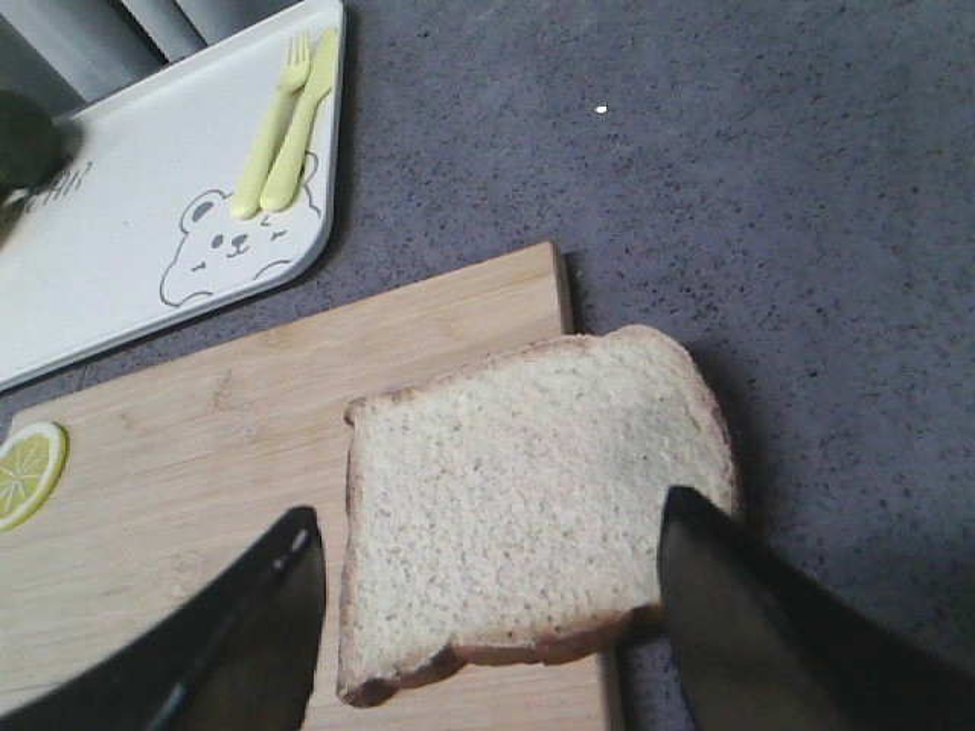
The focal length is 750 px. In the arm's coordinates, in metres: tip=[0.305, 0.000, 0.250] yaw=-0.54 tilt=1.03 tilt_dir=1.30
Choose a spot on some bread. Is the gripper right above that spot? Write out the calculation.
Bread: pixel (509, 480)
Where the gripper would land: (706, 710)
Gap right in the picture ≈ -0.047 m
Gap up in the picture ≈ 0.070 m
Picture right, in the arm's axes = (cos(yaw), sin(yaw)) = (cos(-0.54), sin(-0.54)) = (0.858, -0.514)
Picture up, in the arm's axes = (-sin(yaw), cos(yaw)) = (0.514, 0.858)
Move = gap right × picture right + gap up × picture up = -0.047 × (0.858, -0.514) + 0.070 × (0.514, 0.858) = (-0.004, 0.084) m
Goal = tip + move = (0.305, 0.000) + (-0.004, 0.084) = (0.301, 0.084) m
Distance to move = √((-0.004)² + 0.084²) = 0.084 m
Lined up (within 0.02 m)? 0.084 ≥ 0.02, so no
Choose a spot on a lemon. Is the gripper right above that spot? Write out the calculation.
Lemon: pixel (32, 456)
Where the gripper would land: (706, 710)
Gap right in the picture ≈ -0.316 m
Gap up in the picture ≈ 0.144 m
Picture right, in the arm's axes = (cos(yaw), sin(yaw)) = (cos(-0.54), sin(-0.54)) = (0.858, -0.514)
Picture up, in the arm's axes = (-sin(yaw), cos(yaw)) = (0.514, 0.858)
Move = gap right × picture right + gap up × picture up = -0.316 × (0.858, -0.514) + 0.144 × (0.514, 0.858) = (-0.197, 0.286) m
Goal = tip + move = (0.305, 0.000) + (-0.197, 0.286) = (0.108, 0.286) m
Distance to move = √((-0.197)² + 0.286²) = 0.347 m
Lined up (within 0.02 m)? 0.347 ≥ 0.02, so no
